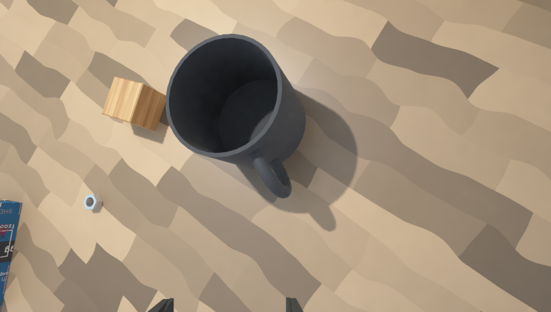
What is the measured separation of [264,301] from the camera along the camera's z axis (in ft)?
0.90

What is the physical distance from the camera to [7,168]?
387 mm

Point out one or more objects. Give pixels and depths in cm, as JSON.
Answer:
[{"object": "mug", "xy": [236, 107], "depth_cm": 30.4}, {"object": "block", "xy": [134, 103], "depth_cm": 29.5}, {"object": "nut", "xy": [89, 201], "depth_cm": 34.0}]

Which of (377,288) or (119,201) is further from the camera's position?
(119,201)

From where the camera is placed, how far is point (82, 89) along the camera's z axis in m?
0.37

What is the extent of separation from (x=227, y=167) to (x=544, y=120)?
0.27m

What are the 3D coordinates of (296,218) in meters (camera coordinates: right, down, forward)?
(0.019, 0.057, 0.277)

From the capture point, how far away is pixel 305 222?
0.27 meters

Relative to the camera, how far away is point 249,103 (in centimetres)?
30.1

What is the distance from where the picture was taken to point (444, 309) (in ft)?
0.77

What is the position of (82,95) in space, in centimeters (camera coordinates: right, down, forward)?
(-23.3, -7.2, 36.9)

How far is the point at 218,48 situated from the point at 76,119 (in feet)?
0.78

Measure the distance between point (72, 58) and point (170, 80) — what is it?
239mm

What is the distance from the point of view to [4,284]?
1.177ft

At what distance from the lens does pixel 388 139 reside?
264mm

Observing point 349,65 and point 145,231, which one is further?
point 145,231

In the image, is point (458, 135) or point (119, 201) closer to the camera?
point (458, 135)

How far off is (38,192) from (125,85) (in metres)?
0.19
